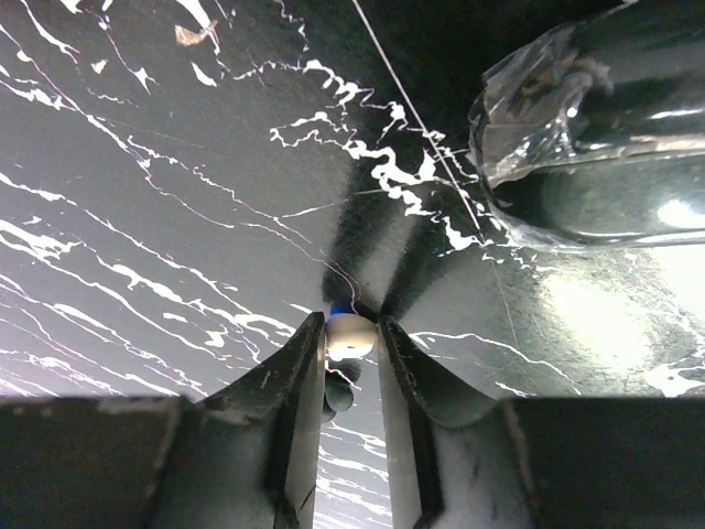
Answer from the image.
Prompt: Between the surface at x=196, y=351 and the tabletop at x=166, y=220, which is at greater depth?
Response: surface at x=196, y=351

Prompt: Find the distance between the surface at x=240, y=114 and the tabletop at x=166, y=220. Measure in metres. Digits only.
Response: 0.055

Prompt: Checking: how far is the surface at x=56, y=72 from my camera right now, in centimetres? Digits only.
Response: 10.3

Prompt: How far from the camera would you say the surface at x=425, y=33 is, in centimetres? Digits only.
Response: 7.6

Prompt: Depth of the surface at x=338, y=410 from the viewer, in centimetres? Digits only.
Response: 19.0

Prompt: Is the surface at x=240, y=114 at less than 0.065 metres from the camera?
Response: Nope.

